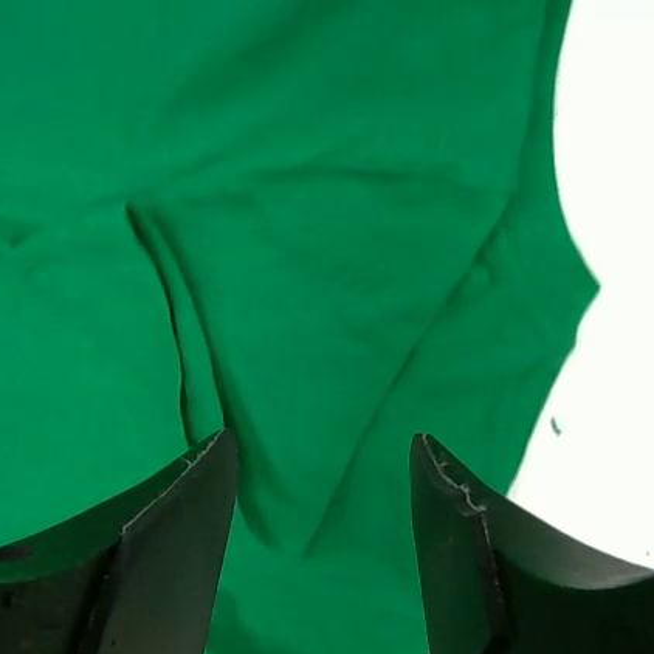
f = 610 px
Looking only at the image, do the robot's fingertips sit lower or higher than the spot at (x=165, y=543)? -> higher
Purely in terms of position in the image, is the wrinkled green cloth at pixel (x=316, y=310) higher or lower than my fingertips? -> higher
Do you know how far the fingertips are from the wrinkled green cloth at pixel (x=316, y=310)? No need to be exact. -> 10 centimetres
